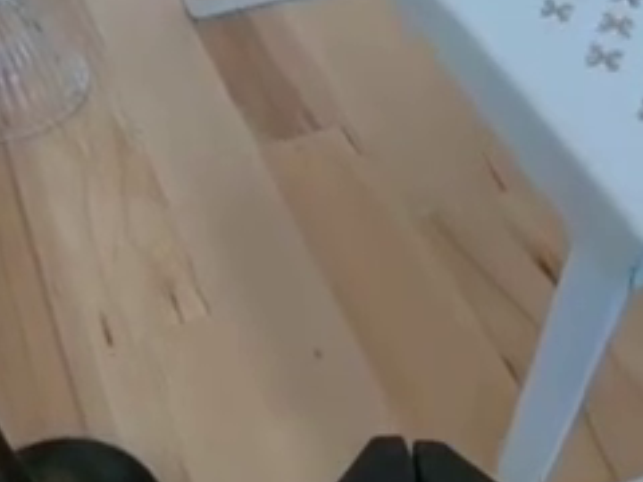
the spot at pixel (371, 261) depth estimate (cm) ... 32.8
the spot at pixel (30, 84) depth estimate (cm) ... 39.5
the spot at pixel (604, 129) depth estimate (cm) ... 14.6
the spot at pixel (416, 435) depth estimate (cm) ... 27.7
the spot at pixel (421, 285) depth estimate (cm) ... 32.0
